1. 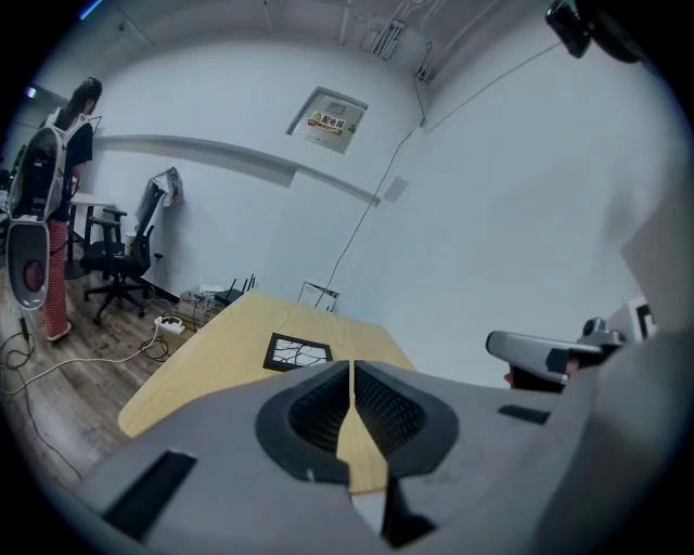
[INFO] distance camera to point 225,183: 963 mm
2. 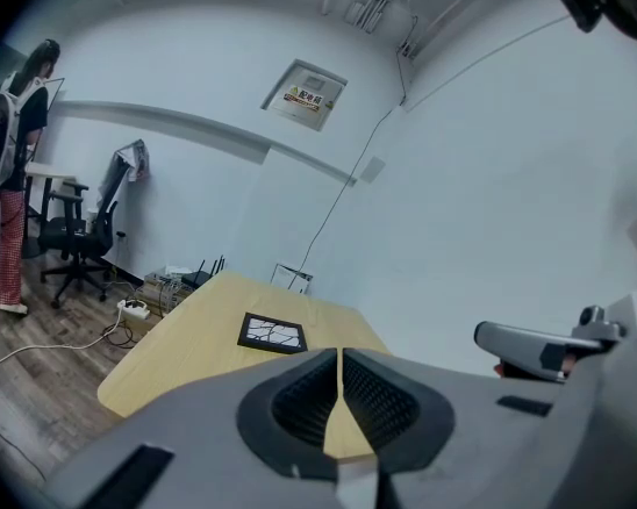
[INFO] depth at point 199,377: 196 mm
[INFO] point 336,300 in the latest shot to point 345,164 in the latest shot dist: 908 mm
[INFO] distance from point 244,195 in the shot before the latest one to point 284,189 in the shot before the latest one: 310 mm
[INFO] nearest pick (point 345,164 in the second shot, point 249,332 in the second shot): point 249,332 in the second shot
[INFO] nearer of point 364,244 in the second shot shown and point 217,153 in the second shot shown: point 364,244 in the second shot shown
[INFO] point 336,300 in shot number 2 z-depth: 1035 mm
